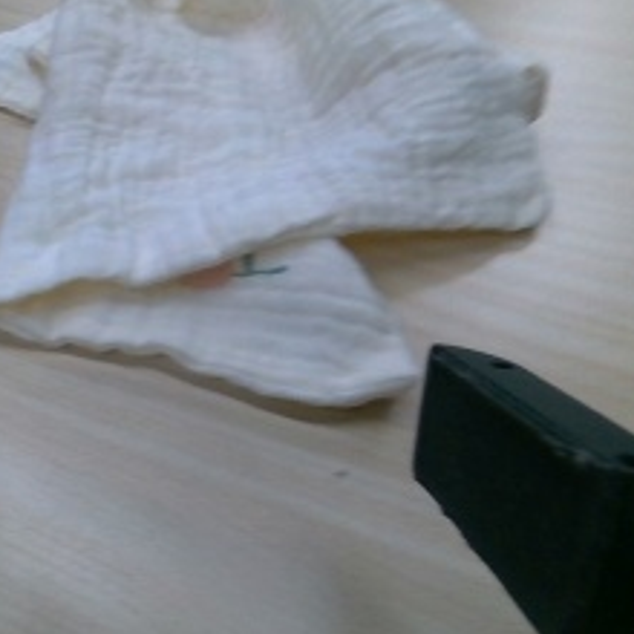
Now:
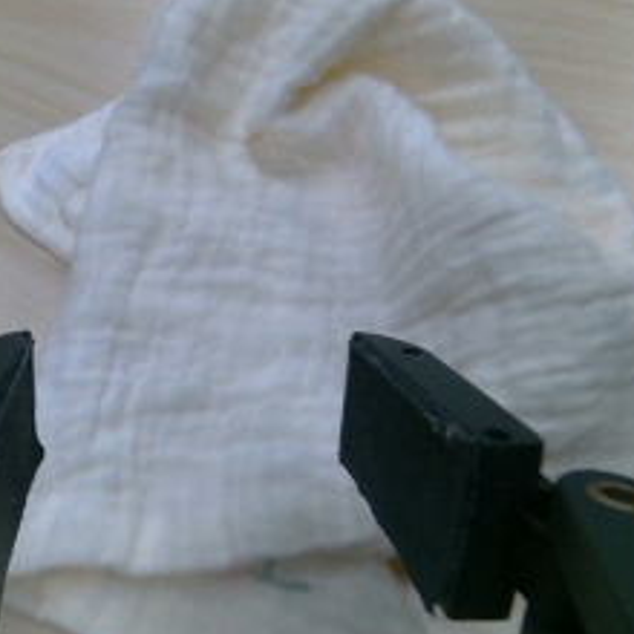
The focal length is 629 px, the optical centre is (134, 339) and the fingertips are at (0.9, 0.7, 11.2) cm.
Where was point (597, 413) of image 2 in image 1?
[474, 130]
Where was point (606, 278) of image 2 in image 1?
[465, 42]
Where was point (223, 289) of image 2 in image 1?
[178, 96]
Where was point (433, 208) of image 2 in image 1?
[338, 10]
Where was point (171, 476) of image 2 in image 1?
[156, 221]
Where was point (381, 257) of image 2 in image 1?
[299, 72]
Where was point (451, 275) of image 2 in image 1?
[358, 52]
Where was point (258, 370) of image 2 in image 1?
[215, 149]
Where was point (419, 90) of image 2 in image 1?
out of view
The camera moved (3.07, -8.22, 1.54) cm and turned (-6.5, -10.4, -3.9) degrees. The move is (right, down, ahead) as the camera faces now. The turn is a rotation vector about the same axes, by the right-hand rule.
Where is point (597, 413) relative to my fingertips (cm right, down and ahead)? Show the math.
In image 1: (474, 130)
Lens distortion: small
Corrected for the turn = (474, 130) rotated by (6.5, 10.4, 3.9) degrees = (681, 45)
Shift in y = 45 - 413 = -368 px
Pixels from centre = 45 - 339 = -294 px
Depth = (focal length * move down - pixels from centre * move ahead) / shift = (629 * (-8.22) - (-294) * 1.54) / (-368) = (-5170.38 - (-452.76)) / (-368) = -4717.62 / (-368) = 12.8 cm
Right of the camera = (x - centre x) * depth / focal length = (597 - 134) * 12.8 / 629 = 9.4 cm
Down from the camera = (y - centre y) * depth / focal length = (413 - 339) * 12.8 / 629 = 1.5 cm
From the fingertips = (right, down, depth) - fingertips = (9.4, 1.5, 12.8) - (0.9, 0.7, 11.2) = (8.5, 0.8, 1.6) cm
Is that point where the fingertips would close? no
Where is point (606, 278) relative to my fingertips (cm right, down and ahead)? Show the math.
In image 1: (465, 42)
Lens distortion: small
Corrected for the turn = (465, 42) rotated by (6.5, 10.4, 3.9) degrees = (686, -66)
Shift in y = -66 - 278 = -344 px
Pixels from centre = -66 - 339 = -405 px
Depth = (focal length * move down - pixels from centre * move ahead) / shift = (629 * (-8.22) - (-405) * 1.54) / (-344) = (-5170.38 - (-623.7)) / (-344) = -4546.68 / (-344) = 13.2 cm
Right of the camera = (x - centre x) * depth / focal length = (606 - 134) * 13.2 / 629 = 9.9 cm
Down from the camera = (y - centre y) * depth / focal length = (278 - 339) * 13.2 / 629 = -1.3 cm
From the fingertips = (right, down, depth) - fingertips = (9.9, -1.3, 13.2) - (0.9, 0.7, 11.2) = (9.0, -2.0, 2.0) cm
Is that point where the fingertips would close? no
